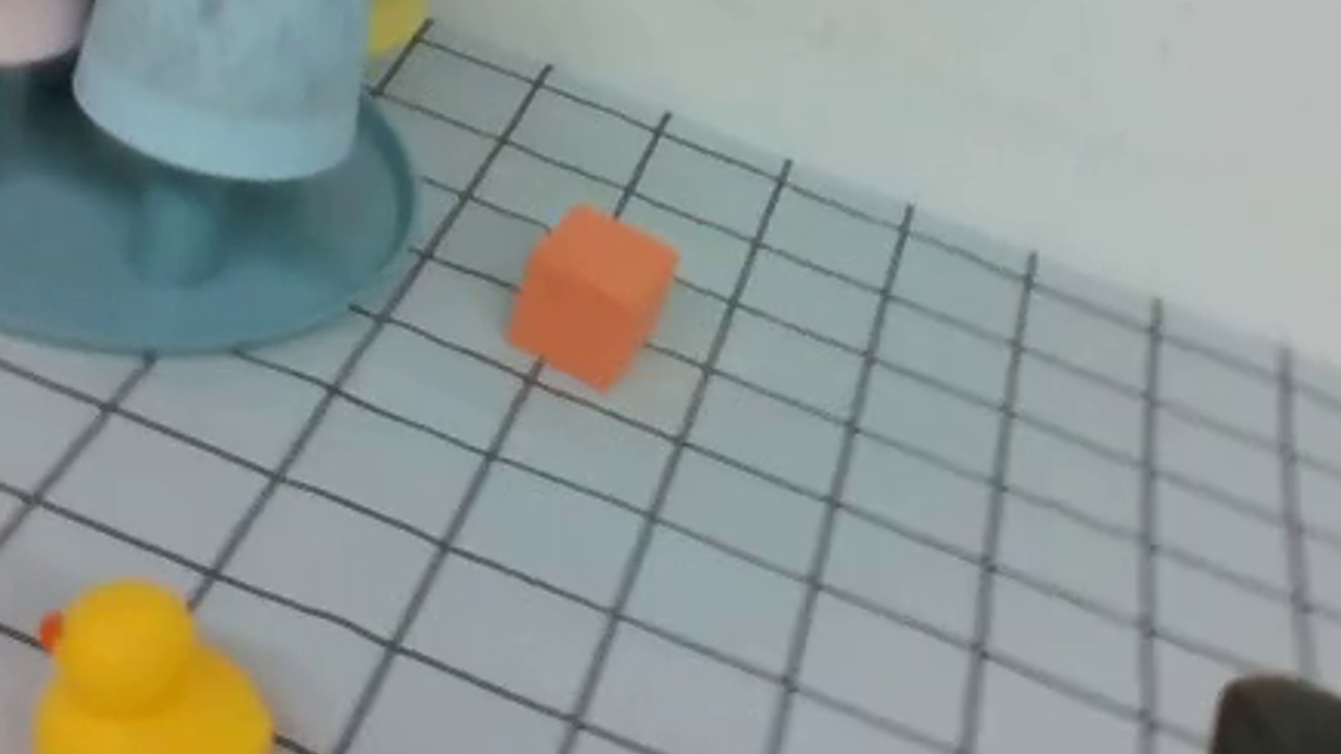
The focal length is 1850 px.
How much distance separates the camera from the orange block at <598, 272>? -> I'd say 20.8 inches.
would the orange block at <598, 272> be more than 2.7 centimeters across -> Yep.
